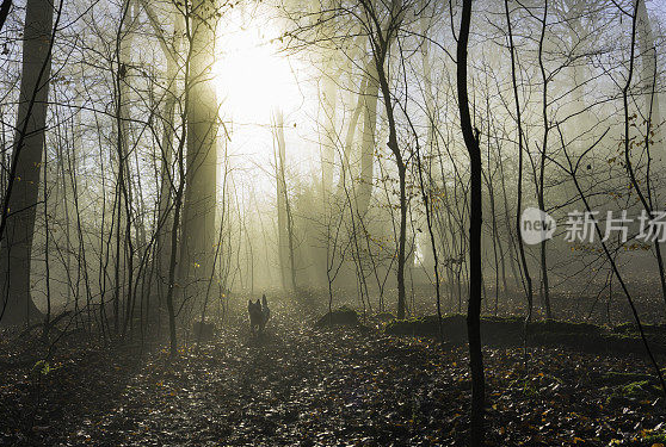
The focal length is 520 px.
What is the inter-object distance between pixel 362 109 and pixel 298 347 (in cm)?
1325

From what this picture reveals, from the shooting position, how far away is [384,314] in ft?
32.3

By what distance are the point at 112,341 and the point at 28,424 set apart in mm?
3481

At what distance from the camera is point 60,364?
20.5 feet

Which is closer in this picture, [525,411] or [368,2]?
[525,411]

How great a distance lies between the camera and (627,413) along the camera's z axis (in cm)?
445

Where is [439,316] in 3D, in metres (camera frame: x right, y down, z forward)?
(1.35, 1.19, 6.72)

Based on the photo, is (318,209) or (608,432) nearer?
(608,432)

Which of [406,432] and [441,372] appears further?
[441,372]

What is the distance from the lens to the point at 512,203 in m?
21.2

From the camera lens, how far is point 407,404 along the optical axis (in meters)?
5.10

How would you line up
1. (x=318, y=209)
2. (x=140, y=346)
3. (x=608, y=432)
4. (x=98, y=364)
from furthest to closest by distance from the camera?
1. (x=318, y=209)
2. (x=140, y=346)
3. (x=98, y=364)
4. (x=608, y=432)

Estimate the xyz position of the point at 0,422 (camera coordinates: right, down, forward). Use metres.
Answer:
(-2.88, 1.73, 4.39)

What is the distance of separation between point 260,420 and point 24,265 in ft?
21.2

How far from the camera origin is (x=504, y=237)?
65.8ft

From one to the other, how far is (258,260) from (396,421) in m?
30.4

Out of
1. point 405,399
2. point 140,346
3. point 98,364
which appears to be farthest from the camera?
point 140,346

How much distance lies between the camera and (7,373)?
19.2ft

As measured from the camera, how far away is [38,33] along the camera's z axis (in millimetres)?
8836

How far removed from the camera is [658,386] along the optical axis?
16.3 feet

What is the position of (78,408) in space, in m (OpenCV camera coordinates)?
(-2.61, 1.90, 5.23)

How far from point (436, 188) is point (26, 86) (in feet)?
25.1

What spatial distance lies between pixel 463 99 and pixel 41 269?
30.0 metres
